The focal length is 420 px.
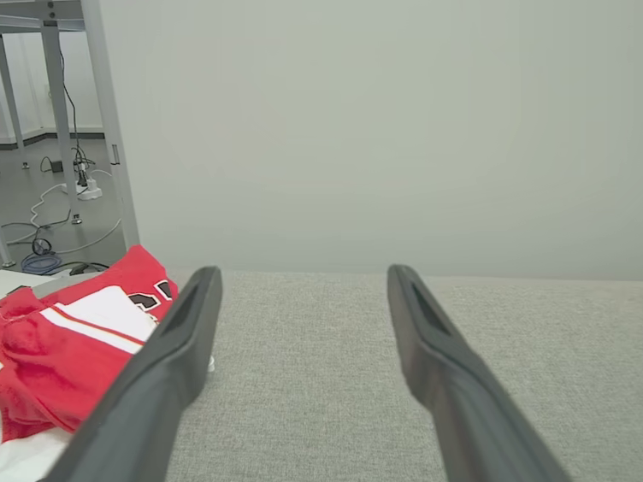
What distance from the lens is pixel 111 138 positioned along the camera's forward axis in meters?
0.657

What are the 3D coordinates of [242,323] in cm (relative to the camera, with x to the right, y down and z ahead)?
(-7.4, 7.6, 37.9)

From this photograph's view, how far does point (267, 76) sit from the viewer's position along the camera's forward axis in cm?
61.6

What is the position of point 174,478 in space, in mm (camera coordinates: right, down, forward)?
(-88, 143, 237)

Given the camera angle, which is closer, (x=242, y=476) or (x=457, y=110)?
(x=242, y=476)

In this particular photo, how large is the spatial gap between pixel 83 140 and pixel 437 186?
2.707 metres

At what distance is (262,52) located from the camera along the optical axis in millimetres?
602

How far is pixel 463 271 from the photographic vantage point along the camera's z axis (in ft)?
2.467

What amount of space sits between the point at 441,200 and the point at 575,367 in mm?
392

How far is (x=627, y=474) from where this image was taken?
0.839ft

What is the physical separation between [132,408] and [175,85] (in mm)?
648

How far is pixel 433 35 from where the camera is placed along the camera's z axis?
593 mm

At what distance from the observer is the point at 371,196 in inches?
27.38

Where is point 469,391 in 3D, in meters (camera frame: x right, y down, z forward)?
(0.025, 0.026, 0.072)

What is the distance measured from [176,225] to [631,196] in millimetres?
751

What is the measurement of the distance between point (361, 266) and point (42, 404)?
57.4 centimetres

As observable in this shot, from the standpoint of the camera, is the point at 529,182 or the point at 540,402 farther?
the point at 529,182

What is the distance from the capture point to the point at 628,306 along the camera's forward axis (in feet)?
1.461

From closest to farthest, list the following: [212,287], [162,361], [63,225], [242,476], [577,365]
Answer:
[162,361], [212,287], [242,476], [577,365], [63,225]

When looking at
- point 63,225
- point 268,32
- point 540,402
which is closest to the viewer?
point 540,402

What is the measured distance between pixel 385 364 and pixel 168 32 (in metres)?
0.550

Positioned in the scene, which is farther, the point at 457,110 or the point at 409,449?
the point at 457,110

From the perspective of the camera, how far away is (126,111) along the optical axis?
0.641 m
